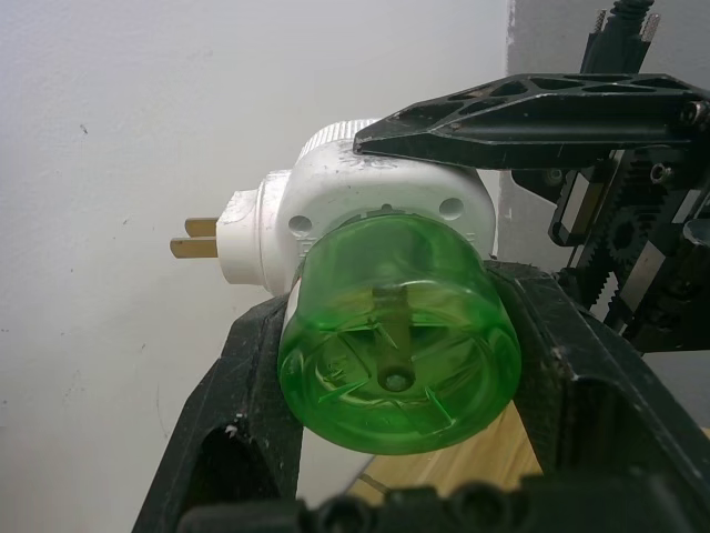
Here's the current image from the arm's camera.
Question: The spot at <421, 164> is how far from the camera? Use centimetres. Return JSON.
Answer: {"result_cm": 9.2}

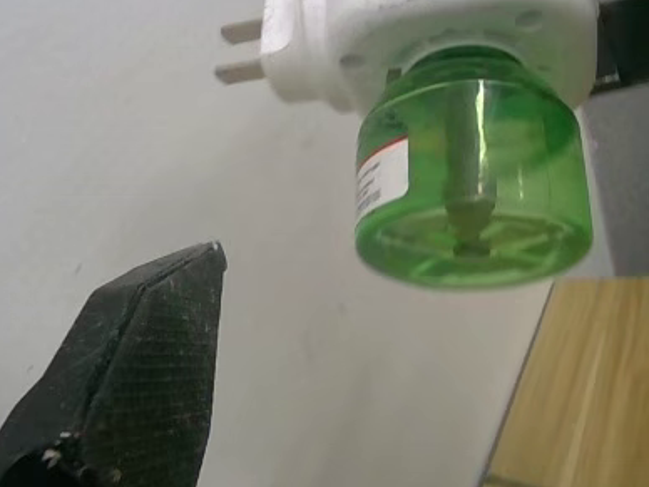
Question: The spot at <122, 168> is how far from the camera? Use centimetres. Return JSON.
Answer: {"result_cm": 22.9}

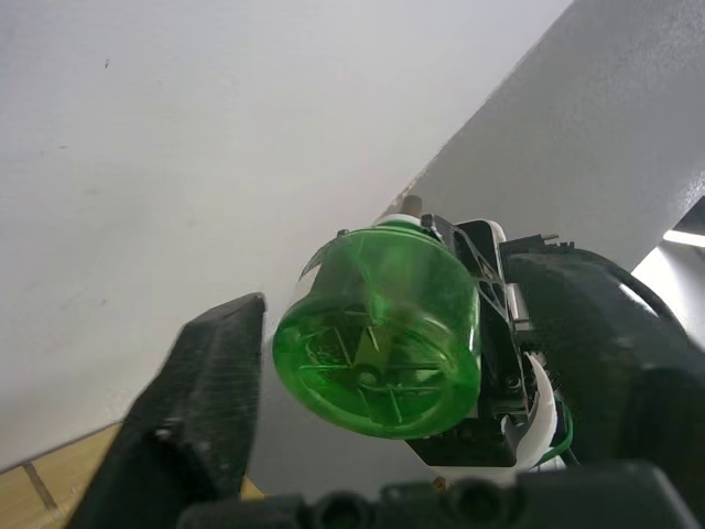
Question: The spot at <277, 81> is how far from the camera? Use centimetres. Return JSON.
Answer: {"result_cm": 29.6}

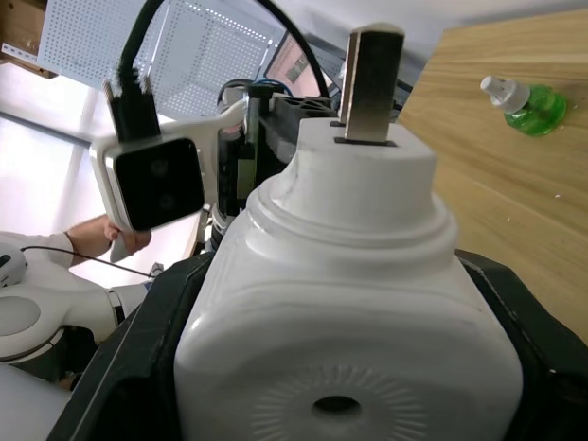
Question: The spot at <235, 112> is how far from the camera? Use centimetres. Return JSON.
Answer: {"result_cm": 19.0}

